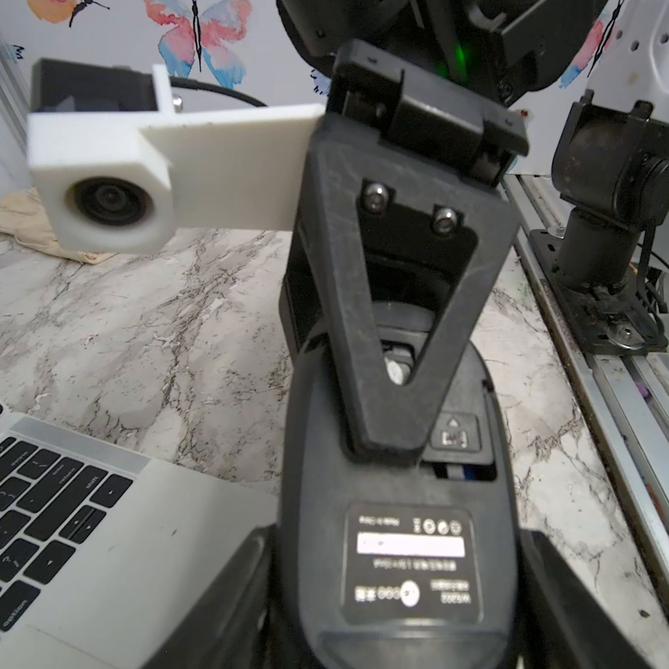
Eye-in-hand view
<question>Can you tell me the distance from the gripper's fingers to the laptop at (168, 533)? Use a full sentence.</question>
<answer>Right now, the laptop at (168, 533) is 0.171 m from the gripper tips.</answer>
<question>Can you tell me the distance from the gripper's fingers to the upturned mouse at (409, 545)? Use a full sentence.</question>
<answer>Right now, the upturned mouse at (409, 545) is 0.030 m from the gripper tips.</answer>
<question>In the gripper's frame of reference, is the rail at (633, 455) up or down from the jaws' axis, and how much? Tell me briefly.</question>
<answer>Move the gripper 0.102 m down.</answer>
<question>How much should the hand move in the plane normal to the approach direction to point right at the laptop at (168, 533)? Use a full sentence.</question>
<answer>It's 0.119 m to the left and 0.097 m down in the gripper's frame.</answer>
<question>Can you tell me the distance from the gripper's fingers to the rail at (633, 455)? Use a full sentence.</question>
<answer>Right now, the rail at (633, 455) is 0.234 m from the gripper tips.</answer>
